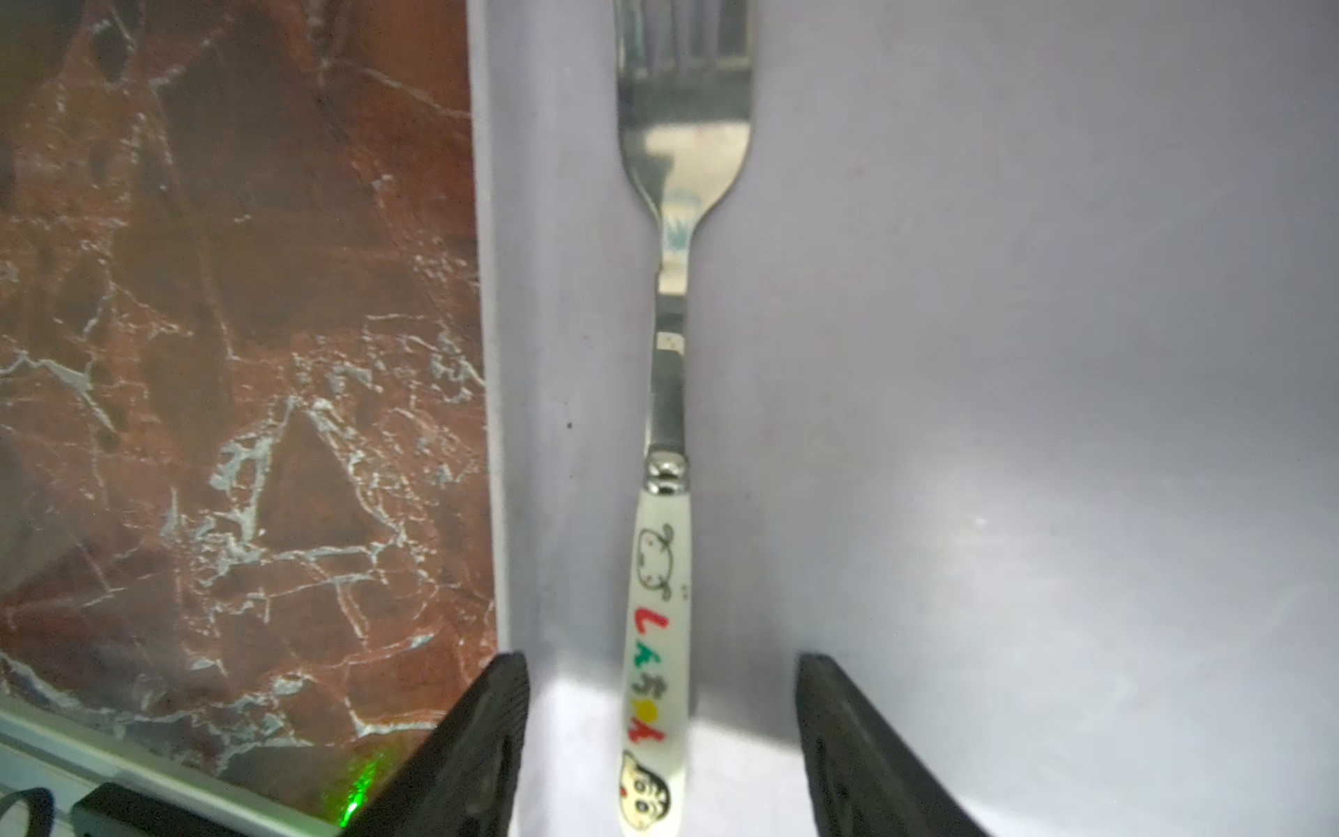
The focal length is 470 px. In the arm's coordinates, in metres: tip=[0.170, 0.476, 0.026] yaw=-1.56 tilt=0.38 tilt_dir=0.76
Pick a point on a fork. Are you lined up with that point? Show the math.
Fork: pixel (664, 392)
Spot straight below the gripper: (661, 680)
Error right in the picture ~ -0.001 m
Error up in the picture ~ 0.054 m
Picture right, in the arm's axes = (cos(yaw), sin(yaw)) = (cos(-1.56), sin(-1.56)) = (0.011, -1.000)
Picture up, in the arm's axes = (-sin(yaw), cos(yaw)) = (1.000, 0.011)
Move = error right * picture right + error up * picture up = -0.001 * (0.011, -1.000) + 0.054 * (1.000, 0.011) = (0.054, 0.002) m
New position = tip + move = (0.170, 0.476) + (0.054, 0.002) = (0.224, 0.478) m
Length of the move = sqrt(0.054**2 + 0.002**2) = 0.054 m
Lined up (within 0.02 m)? 0.054 >= 0.02, so no
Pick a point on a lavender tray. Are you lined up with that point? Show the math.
Lavender tray: pixel (1015, 363)
Spot straight below the gripper: (661, 680)
Error right in the picture ~ 0.058 m
Error up in the picture ~ 0.060 m
Picture right, in the arm's axes = (cos(yaw), sin(yaw)) = (cos(-1.56), sin(-1.56)) = (0.011, -1.000)
Picture up, in the arm's axes = (-sin(yaw), cos(yaw)) = (1.000, 0.011)
Move = error right * picture right + error up * picture up = 0.058 * (0.011, -1.000) + 0.060 * (1.000, 0.011) = (0.061, -0.057) m
New position = tip + move = (0.170, 0.476) + (0.061, -0.057) = (0.231, 0.419) m
Length of the move = sqrt(0.061**2 + (-0.057)**2) = 0.083 m
Lined up (within 0.02 m)? 0.083 >= 0.02, so no
